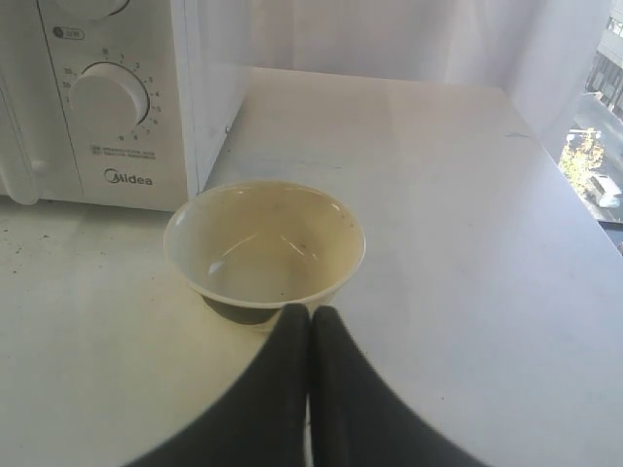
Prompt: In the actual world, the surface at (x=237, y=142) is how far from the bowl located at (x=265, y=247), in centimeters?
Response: 18.2

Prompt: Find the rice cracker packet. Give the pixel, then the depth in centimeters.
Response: Not in frame.

